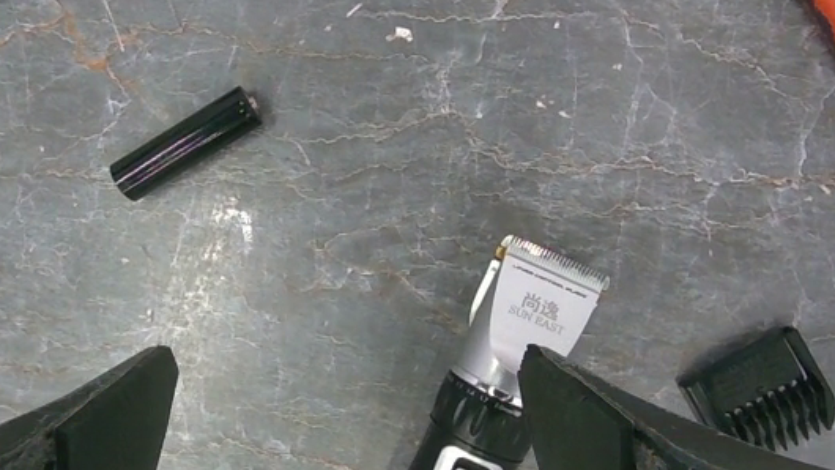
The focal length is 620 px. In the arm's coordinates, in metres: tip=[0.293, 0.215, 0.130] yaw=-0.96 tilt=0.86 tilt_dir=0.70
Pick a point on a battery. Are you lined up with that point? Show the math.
Battery: pixel (229, 117)
Where the gripper would land if lowered straight down: (375, 320)
Gap right in the image: about -0.059 m
Gap up in the image: about 0.084 m
Image right, in the arm's axes = (cos(yaw), sin(yaw)) = (cos(-0.96), sin(-0.96)) = (0.574, -0.819)
Image up, in the arm's axes = (-sin(yaw), cos(yaw)) = (0.819, 0.574)
Move = gap right * image right + gap up * image up = -0.059 * (0.574, -0.819) + 0.084 * (0.819, 0.574) = (0.035, 0.097) m
New position = tip + move = (0.293, 0.215) + (0.035, 0.097) = (0.328, 0.312) m
Length of the move = sqrt(0.035^2 + 0.097^2) = 0.103 m
Lined up (within 0.02 m)? 0.103 >= 0.02, so no
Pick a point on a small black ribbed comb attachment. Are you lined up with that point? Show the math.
Small black ribbed comb attachment: pixel (764, 393)
Where the gripper would land if lowered straight down: (375, 320)
Gap right in the image: about 0.157 m
Gap up in the image: about -0.028 m
Image right, in the arm's axes = (cos(yaw), sin(yaw)) = (cos(-0.96), sin(-0.96)) = (0.574, -0.819)
Image up, in the arm's axes = (-sin(yaw), cos(yaw)) = (0.819, 0.574)
Move = gap right * image right + gap up * image up = 0.157 * (0.574, -0.819) + (-0.028) * (0.819, 0.574) = (0.067, -0.145) m
New position = tip + move = (0.293, 0.215) + (0.067, -0.145) = (0.360, 0.070) m
Length of the move = sqrt(0.067^2 + (-0.145)^2) = 0.160 m
Lined up (within 0.02 m)? 0.160 >= 0.02, so no
